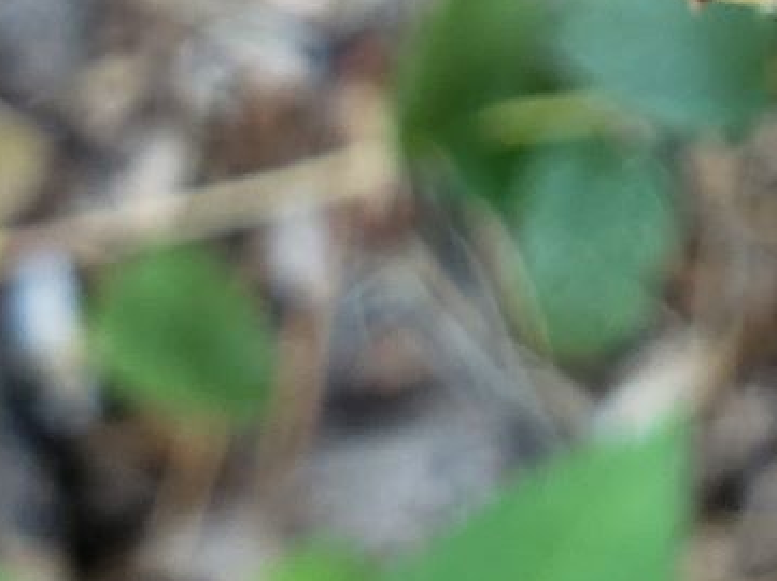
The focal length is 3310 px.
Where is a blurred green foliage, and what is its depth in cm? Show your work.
Location: (184, 336)
Opposite edges: (104, 274), (265, 403)
Span in pixels = sqrt((265 - 104)^2 + (403 - 274)^2) = 206 px
True span ≈ 2.2 cm
Distance = focal length * true span / span in pixels = 3310 * 2.2 / 206 = 35.3 cm
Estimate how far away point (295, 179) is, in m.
0.365
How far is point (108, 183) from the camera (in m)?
0.362
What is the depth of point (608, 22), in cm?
32.2
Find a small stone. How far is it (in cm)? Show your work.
Location: (50, 336)
Opposite edges: (31, 254), (72, 431)
Span in pixels = sqrt((72 - 31)^2 + (431 - 254)^2) = 182 px
True span ≈ 2.0 cm
Distance = focal length * true span / span in pixels = 3310 * 2.0 / 182 = 36.4 cm
